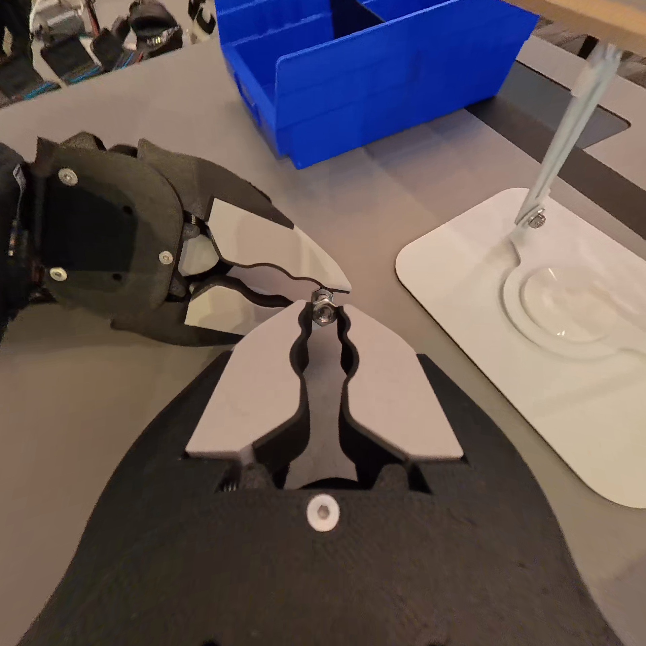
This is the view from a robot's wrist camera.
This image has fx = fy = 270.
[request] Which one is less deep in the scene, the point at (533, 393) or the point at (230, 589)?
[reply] The point at (230, 589)
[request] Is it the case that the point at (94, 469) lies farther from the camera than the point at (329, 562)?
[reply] Yes
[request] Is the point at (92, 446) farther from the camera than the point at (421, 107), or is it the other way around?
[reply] The point at (421, 107)
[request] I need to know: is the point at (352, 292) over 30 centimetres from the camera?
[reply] No
